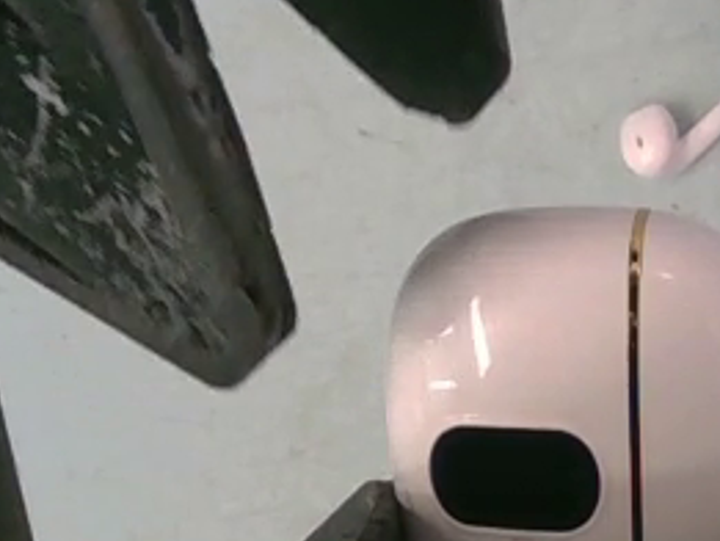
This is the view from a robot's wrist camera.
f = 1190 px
| measured distance the surface at (696, 385) to the surface at (252, 407) | 21.8 centimeters |
| viewer distance to the surface at (503, 235) | 12.6 centimeters |
| the surface at (616, 92) distance from lens | 30.1 centimeters |
